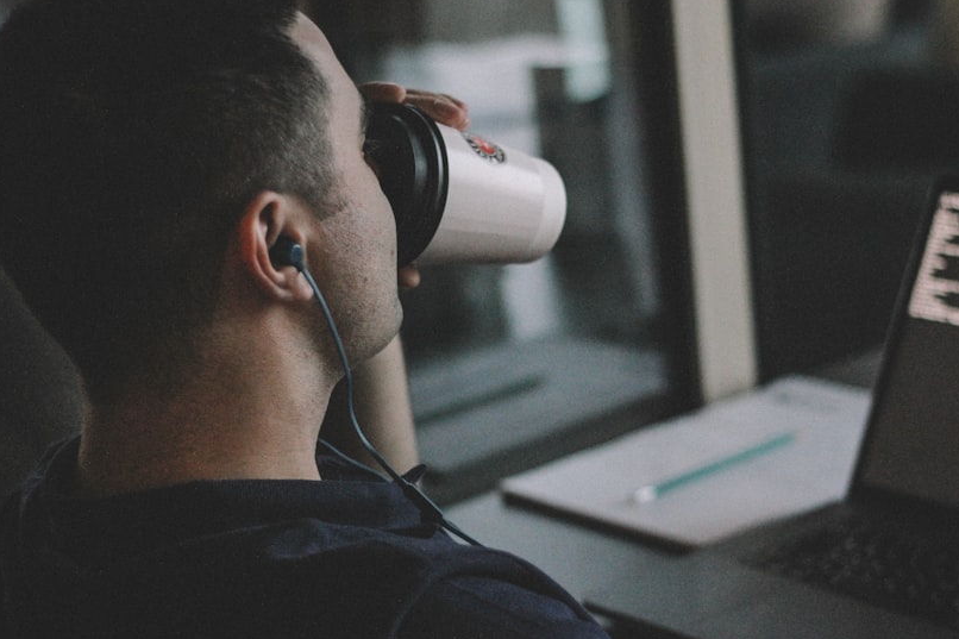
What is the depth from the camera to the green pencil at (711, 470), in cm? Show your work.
Opposite edges: (629, 501), (795, 437)
Physical size across the line of sight: about 12.9 cm
Apparent size = sqrt((795 - 629)^2 + (501 - 437)^2) = 178 px
Focal length: about 3080 px
Distance from the camera = focal length * physical size / apparent size = 3080 * 12.9 / 178 = 223.2 cm
